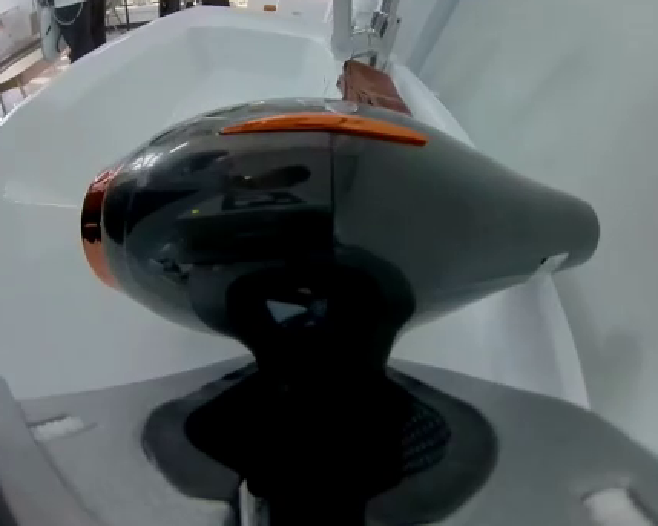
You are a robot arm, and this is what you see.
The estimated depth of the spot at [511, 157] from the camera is 28.1 centimetres.
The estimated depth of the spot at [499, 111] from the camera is 28.7 centimetres.
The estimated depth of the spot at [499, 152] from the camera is 30.0 centimetres.
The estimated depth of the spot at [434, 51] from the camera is 40.5 centimetres.
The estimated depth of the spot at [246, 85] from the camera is 44.7 centimetres.
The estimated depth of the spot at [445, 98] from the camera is 40.1 centimetres.
